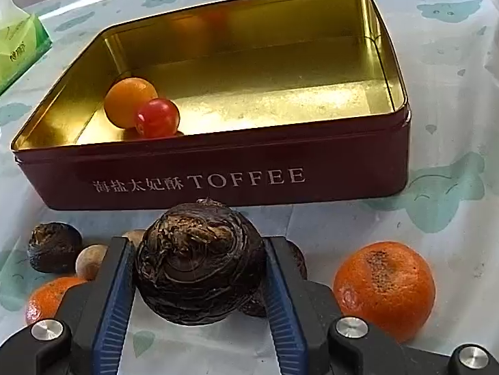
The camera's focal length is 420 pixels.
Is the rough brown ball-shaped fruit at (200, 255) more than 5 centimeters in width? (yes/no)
No.
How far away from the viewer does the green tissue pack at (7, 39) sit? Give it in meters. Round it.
0.48 meters.
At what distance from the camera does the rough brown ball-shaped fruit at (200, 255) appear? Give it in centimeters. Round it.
11 centimeters.
